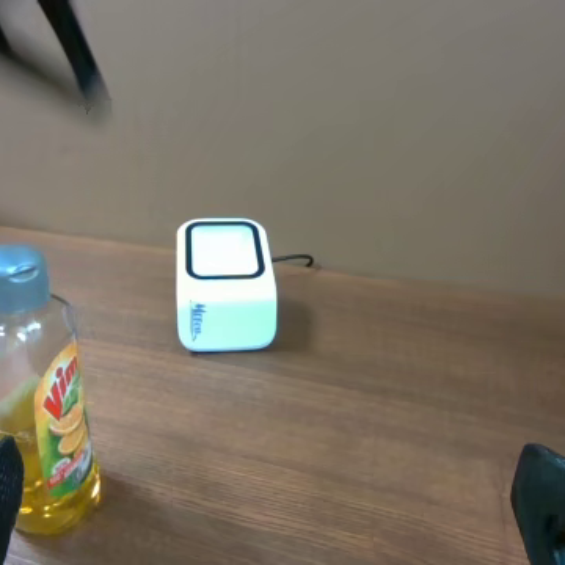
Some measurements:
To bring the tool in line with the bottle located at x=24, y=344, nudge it left.
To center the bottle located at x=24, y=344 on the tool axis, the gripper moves 4.6 inches to the left and 2.3 inches down.
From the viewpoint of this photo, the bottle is 9.6 inches away.
